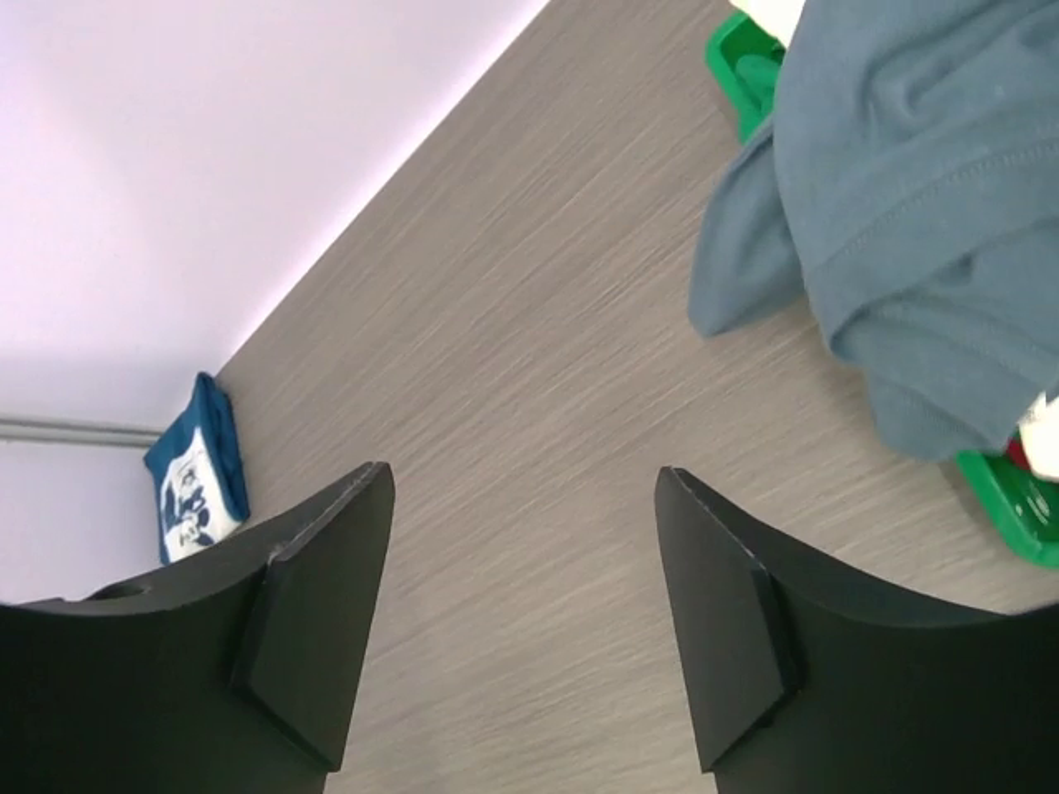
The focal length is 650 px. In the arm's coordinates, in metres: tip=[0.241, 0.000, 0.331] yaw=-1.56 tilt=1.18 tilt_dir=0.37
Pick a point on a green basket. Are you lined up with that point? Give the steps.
Green basket: pixel (1020, 503)
Where the gripper would land if it went straight down: (863, 498)
Gap right in the picture: about 0.080 m
Gap up in the picture: about -0.003 m
Picture right, in the arm's axes = (cos(yaw), sin(yaw)) = (cos(-1.56), sin(-1.56)) = (0.011, -1.000)
Picture up, in the arm's axes = (-sin(yaw), cos(yaw)) = (1.000, 0.011)
Move = gap right * picture right + gap up * picture up = 0.080 * (0.011, -1.000) + (-0.003) * (1.000, 0.011) = (-0.002, -0.080) m
Goal = tip + move = (0.241, 0.000) + (-0.002, -0.080) = (0.239, -0.080) m
Length of the move = sqrt((-0.002)^2 + (-0.080)^2) = 0.080 m
Lined up (within 0.02 m)? 0.080 >= 0.02, so no
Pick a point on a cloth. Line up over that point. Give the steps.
Cloth: pixel (891, 197)
Where the gripper would land if it went straight down: (863, 498)
Gap right in the picture: about 0.059 m
Gap up in the picture: about 0.102 m
Picture right, in the arm's axes = (cos(yaw), sin(yaw)) = (cos(-1.56), sin(-1.56)) = (0.011, -1.000)
Picture up, in the arm's axes = (-sin(yaw), cos(yaw)) = (1.000, 0.011)
Move = gap right * picture right + gap up * picture up = 0.059 * (0.011, -1.000) + 0.102 * (1.000, 0.011) = (0.103, -0.058) m
Goal = tip + move = (0.241, 0.000) + (0.103, -0.058) = (0.344, -0.058) m
Length of the move = sqrt(0.103^2 + (-0.058)^2) = 0.118 m
Lined up already (within 0.02 m)? 0.118 >= 0.02, so no
